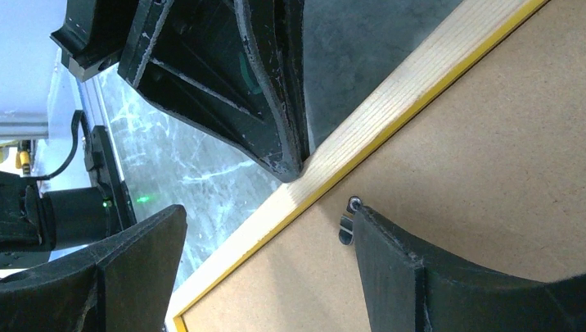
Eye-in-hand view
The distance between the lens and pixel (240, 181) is 233 millimeters.
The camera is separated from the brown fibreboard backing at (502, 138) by 123 millimeters.
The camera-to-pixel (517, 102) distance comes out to 119 millimeters.
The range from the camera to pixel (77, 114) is 383 millimeters.
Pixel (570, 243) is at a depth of 112 millimeters.
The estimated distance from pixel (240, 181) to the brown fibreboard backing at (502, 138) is 154 millimeters.
